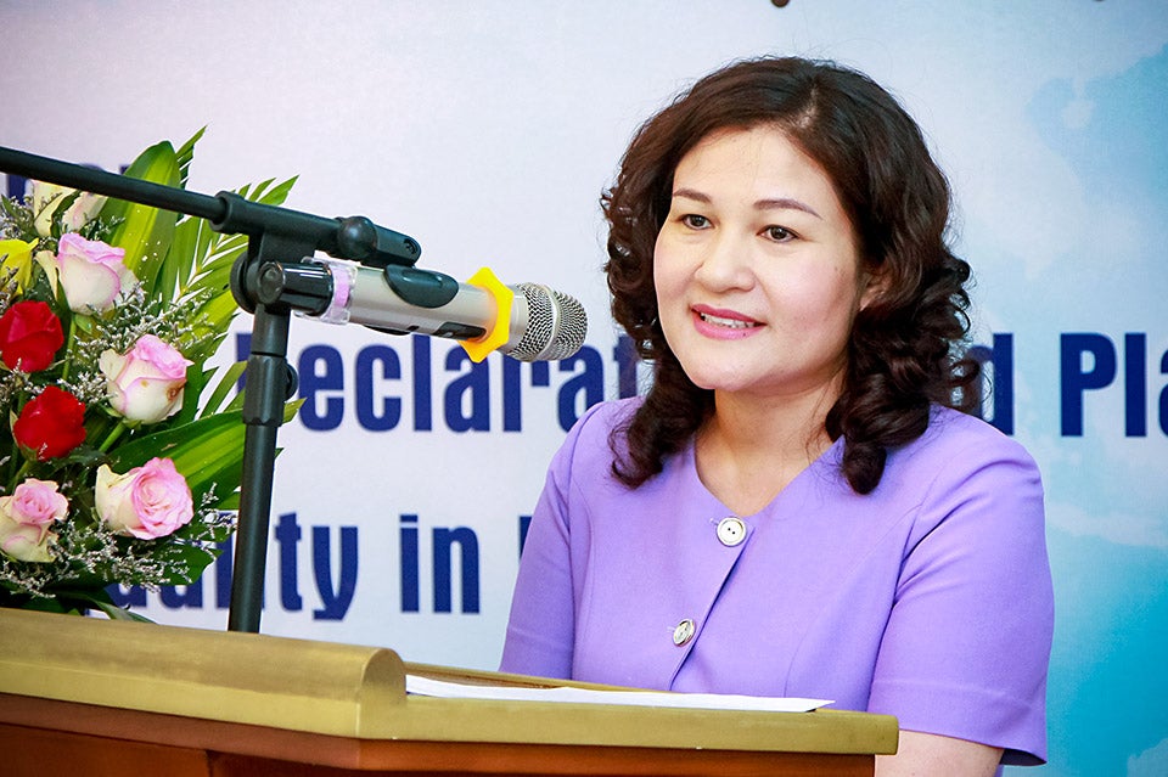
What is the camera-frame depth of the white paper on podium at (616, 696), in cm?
338.2
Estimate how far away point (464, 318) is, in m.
3.540
